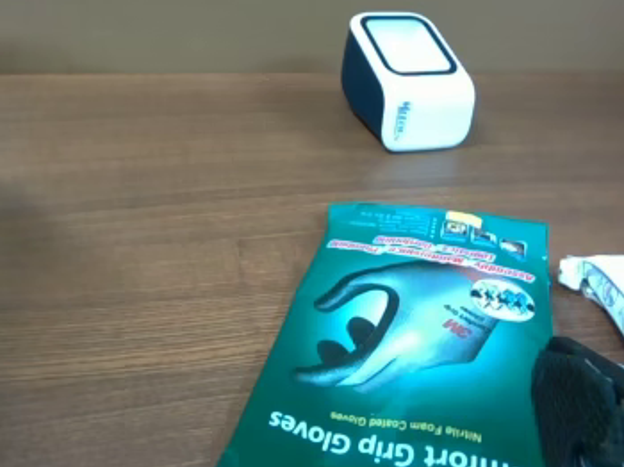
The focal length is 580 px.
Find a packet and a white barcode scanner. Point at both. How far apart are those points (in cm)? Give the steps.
Packet: pixel (391, 400), depth ≈ 25.8 cm
White barcode scanner: pixel (407, 82), depth ≈ 48.0 cm
Offset across the image ≈ 18.8 cm
Depth offset = 48.0 - 25.8 = 22.2 cm
Total distance = √(offset across the image² + depth offset²) = √(18.8² + 22.2²) = 29.1 cm
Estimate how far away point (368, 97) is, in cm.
51.0
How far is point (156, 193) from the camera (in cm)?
42.3
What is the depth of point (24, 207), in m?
0.397
